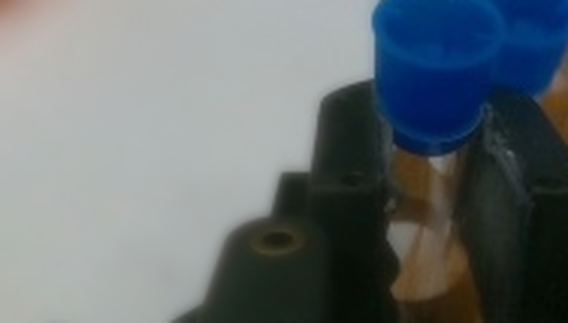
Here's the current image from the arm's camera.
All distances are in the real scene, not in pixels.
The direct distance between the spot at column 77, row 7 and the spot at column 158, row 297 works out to 17.4cm.
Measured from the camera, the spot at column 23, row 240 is 23.7cm away.
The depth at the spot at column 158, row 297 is 21.6cm.
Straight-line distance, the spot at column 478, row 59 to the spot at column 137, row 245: 18.3cm.
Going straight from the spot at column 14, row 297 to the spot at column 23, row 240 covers 2.2cm.
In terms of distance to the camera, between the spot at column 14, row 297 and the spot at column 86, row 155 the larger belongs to the spot at column 86, row 155.
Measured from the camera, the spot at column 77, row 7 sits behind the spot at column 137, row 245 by 9.7cm.
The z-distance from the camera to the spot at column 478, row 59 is 6.5cm.
